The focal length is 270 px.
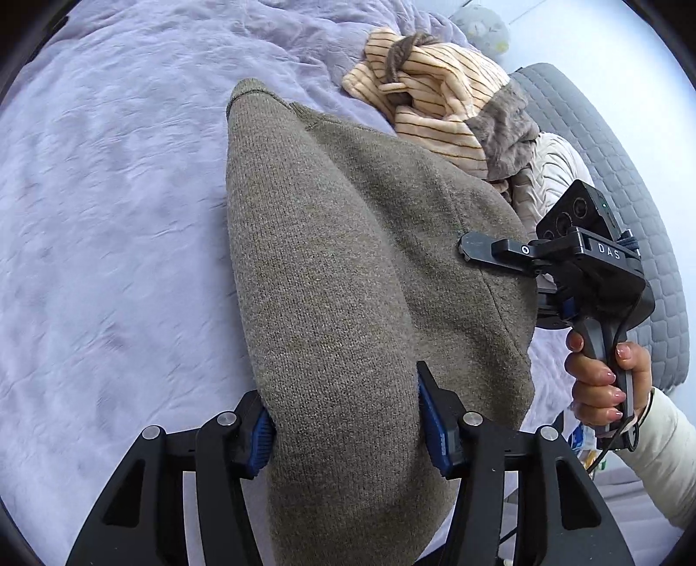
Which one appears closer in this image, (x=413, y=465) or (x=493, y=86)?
(x=413, y=465)

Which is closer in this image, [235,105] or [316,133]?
[235,105]

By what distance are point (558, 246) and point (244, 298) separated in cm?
16.8

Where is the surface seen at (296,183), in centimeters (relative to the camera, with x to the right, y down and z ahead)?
(-2.2, -4.7, 10.4)

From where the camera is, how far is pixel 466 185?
170 millimetres

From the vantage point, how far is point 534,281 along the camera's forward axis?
0.496ft

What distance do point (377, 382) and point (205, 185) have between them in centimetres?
22.2

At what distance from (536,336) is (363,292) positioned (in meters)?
0.48

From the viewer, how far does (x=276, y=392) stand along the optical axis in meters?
0.08

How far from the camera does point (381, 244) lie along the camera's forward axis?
120mm

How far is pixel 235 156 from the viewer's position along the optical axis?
0.11 metres

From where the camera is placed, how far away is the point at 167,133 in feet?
0.61

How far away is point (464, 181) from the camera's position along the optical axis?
17.2 cm

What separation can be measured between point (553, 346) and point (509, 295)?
0.43 metres

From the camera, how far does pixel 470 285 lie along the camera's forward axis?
0.14m

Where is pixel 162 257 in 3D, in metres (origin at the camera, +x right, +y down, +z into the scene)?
(-0.145, -0.030, 0.169)

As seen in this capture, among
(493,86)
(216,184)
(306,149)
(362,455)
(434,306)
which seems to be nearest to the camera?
(362,455)
